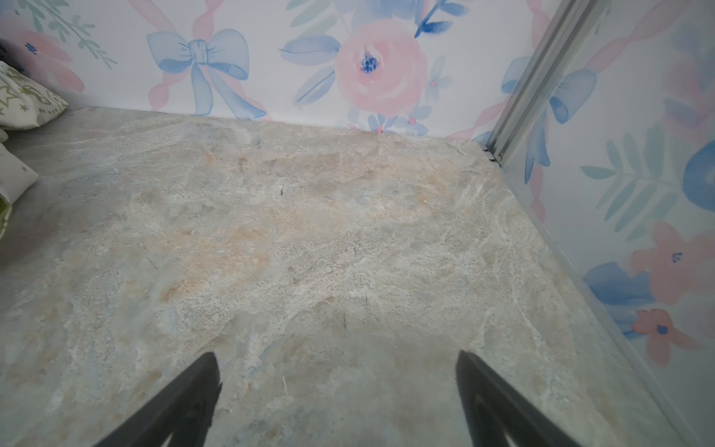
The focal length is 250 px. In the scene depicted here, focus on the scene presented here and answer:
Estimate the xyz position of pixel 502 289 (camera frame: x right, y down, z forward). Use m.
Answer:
(0.157, 0.061, 0.240)

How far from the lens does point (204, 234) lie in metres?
0.250

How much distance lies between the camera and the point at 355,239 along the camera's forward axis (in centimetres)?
26.4

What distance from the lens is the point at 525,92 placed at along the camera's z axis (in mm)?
389

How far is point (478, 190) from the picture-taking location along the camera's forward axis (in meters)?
0.339

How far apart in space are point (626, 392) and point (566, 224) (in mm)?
214

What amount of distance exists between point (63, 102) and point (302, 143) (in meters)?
0.349

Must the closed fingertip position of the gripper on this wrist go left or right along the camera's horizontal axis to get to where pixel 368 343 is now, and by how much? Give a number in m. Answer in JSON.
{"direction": "right", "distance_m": 0.024}

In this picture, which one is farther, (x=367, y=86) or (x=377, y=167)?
(x=367, y=86)

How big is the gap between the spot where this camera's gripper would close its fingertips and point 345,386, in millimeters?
100

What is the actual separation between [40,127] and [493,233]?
596 millimetres

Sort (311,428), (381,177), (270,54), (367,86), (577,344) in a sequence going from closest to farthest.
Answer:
(311,428), (577,344), (381,177), (270,54), (367,86)

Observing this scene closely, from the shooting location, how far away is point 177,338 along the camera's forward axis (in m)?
0.186

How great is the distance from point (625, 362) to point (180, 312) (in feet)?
1.194

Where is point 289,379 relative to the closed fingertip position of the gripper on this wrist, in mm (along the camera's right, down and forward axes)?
(-33, 53, 81)

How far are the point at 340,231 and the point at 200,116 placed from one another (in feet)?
0.985

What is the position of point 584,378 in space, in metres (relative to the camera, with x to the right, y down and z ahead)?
(0.191, 0.113, 0.195)

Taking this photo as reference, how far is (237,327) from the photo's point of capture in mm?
195

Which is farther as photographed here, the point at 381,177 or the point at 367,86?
the point at 367,86

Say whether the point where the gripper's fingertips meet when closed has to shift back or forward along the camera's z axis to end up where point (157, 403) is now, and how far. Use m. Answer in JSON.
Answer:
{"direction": "back", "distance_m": 0.020}

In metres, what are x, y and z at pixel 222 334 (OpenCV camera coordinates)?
(-0.088, 0.080, 0.191)

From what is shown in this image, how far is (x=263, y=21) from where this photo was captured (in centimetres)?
34.7

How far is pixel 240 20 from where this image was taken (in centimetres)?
34.6

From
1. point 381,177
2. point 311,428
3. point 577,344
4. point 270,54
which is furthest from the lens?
point 270,54

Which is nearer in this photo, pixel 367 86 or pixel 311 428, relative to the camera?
pixel 311 428

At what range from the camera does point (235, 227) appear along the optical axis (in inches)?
10.21

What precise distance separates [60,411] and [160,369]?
0.054m
